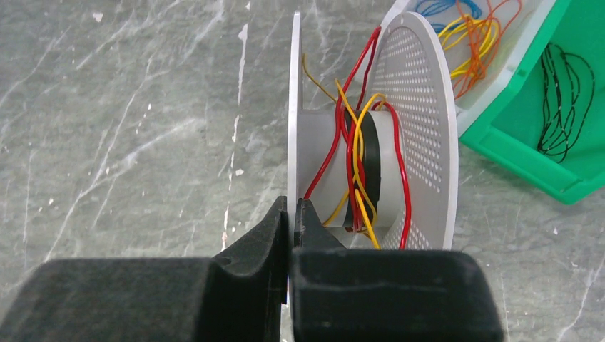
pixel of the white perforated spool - (417,107)
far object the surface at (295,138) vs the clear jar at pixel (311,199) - Not visible.
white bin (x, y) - (499,82)
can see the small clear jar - No.
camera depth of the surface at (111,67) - 0.356 m.
